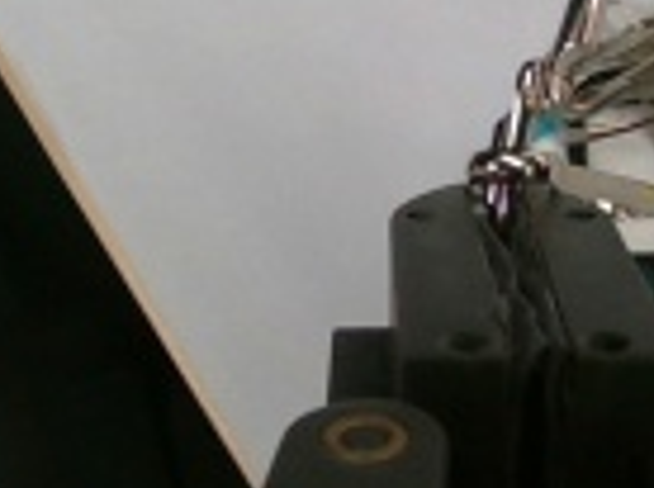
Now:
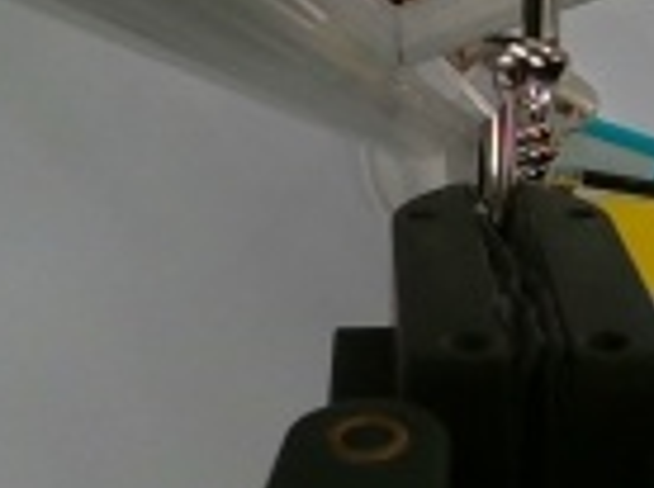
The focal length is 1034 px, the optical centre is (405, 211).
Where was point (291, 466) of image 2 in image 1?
on the gripper
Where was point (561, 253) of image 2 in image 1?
on the gripper
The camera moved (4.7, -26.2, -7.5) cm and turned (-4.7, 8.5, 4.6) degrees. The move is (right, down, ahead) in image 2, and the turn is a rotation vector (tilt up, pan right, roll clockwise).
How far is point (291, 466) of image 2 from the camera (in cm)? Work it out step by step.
Match in image 1: it moves with the camera, so can't triangulate
Depth ≈ 6.9 cm
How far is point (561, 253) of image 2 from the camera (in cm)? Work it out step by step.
Match in image 1: it moves with the camera, so can't triangulate
Depth ≈ 9.8 cm
